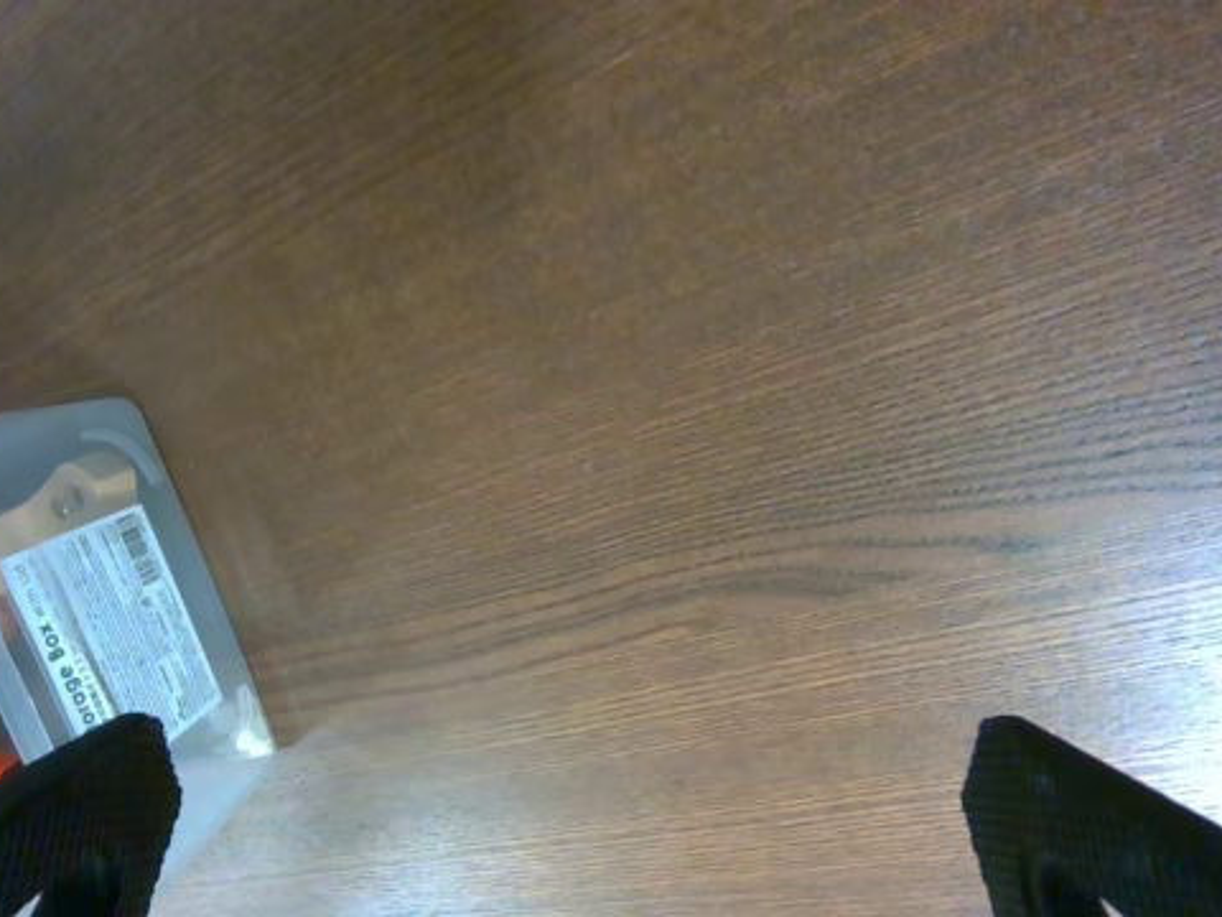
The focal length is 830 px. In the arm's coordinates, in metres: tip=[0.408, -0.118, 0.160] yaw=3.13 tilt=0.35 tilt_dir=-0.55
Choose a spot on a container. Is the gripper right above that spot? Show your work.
Container: at (54, 599)
Where the gripper would land: (737, 439)
Gap right in the picture ≈ -0.202 m
Gap up in the picture ≈ -0.051 m
Picture right, in the arm's axes = (cos(yaw), sin(yaw)) = (cos(3.13), sin(3.13)) = (-1.000, 0.012)
Picture up, in the arm's axes = (-sin(yaw), cos(yaw)) = (-0.012, -1.000)
Move = gap right × picture right + gap up × picture up = -0.202 × (-1.000, 0.012) + (-0.051) × (-0.012, -1.000) = (0.203, 0.049) m
New position = tip + move = (0.408, -0.118) + (0.203, 0.049) = (0.611, -0.069) m
Length of the move = √(0.203² + 0.049²) = 0.209 m
Lined up (within 0.02 m)? 0.209 ≥ 0.02, so no
